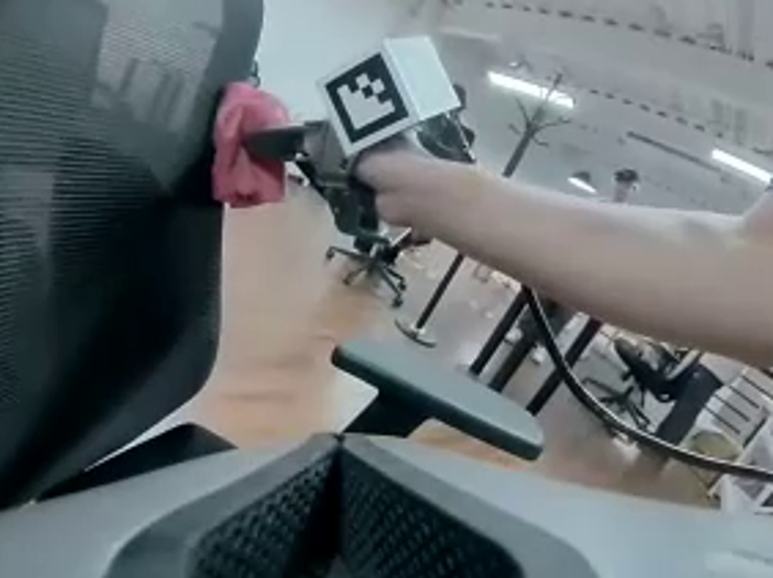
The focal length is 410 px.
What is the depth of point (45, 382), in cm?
24.6
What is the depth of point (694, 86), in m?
2.430
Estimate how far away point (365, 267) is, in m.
2.697
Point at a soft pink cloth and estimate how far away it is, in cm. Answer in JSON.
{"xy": [245, 182], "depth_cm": 38.7}
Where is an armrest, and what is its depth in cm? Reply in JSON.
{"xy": [409, 376], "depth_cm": 40.3}
